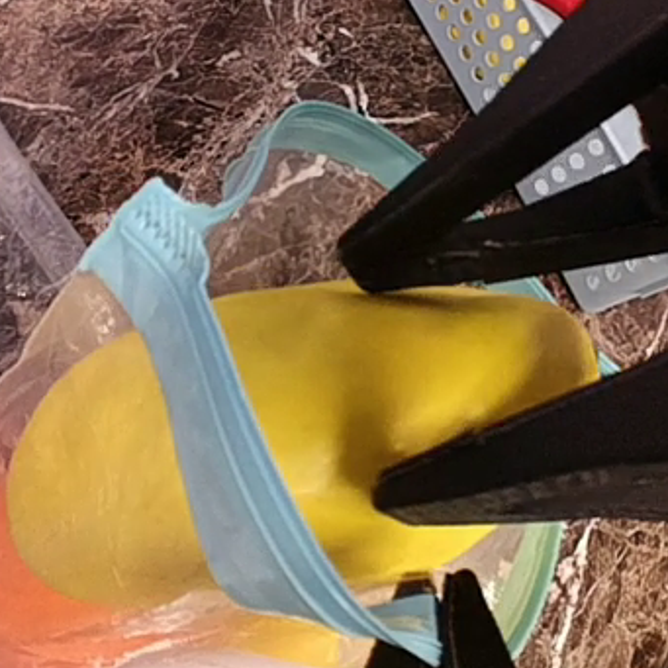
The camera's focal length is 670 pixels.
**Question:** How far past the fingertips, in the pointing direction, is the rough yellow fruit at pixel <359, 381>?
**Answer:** 0.020 metres

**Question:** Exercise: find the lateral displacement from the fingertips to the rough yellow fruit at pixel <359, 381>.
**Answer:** 0.012 metres to the left

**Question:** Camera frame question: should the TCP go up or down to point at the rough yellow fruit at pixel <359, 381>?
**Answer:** up

